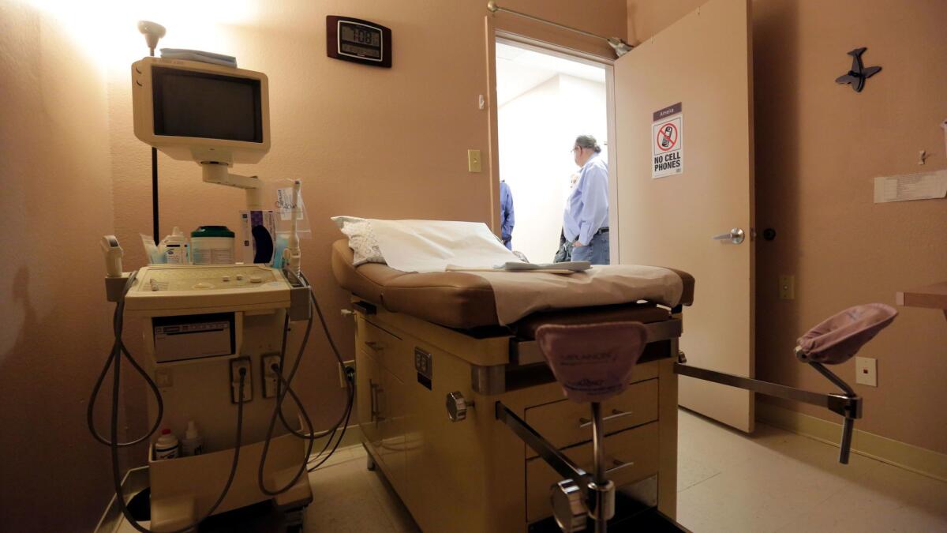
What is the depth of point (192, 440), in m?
1.067
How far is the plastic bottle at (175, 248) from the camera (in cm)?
111.6
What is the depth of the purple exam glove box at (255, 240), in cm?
120.4
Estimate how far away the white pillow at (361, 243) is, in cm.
138.2
